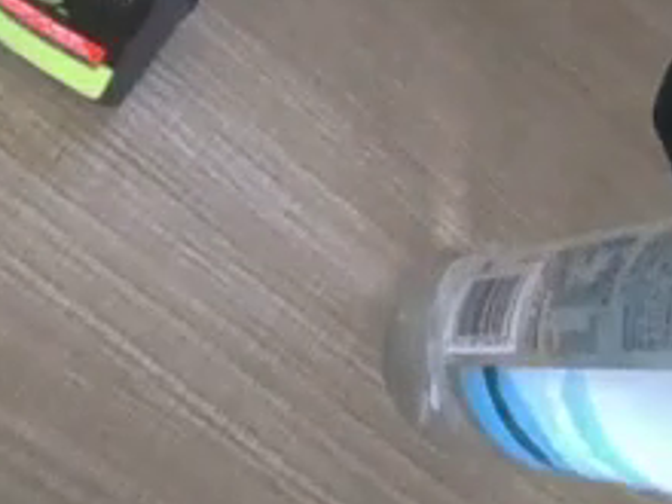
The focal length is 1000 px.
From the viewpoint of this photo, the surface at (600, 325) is 21.9 centimeters away.
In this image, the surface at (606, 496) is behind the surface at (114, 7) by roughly 12.4 centimeters.
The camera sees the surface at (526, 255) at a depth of 26.8 centimeters.
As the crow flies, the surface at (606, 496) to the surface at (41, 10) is 22.6 centimeters.
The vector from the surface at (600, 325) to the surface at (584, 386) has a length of 1.3 centimeters.
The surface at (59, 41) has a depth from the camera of 24.0 centimeters.
